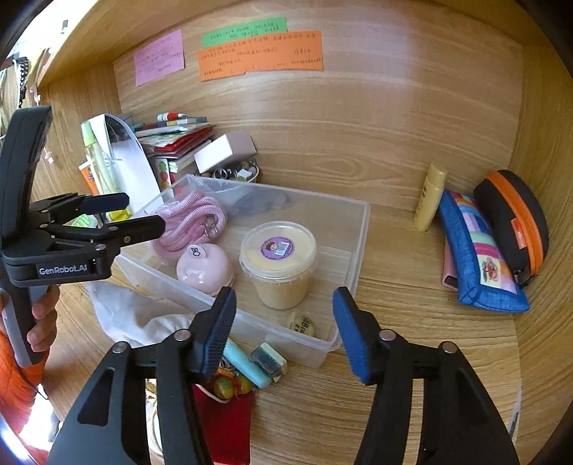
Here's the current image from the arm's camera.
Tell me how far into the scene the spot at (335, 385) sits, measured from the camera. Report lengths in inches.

Roughly 6 in.

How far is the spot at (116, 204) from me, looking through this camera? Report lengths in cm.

18 cm from the camera.

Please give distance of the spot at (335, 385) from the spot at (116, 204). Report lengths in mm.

Approximately 275 mm.

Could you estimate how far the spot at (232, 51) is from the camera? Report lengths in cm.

Around 25 cm.

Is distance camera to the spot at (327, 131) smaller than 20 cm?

nope

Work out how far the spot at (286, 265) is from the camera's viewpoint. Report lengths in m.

That's 0.18 m.

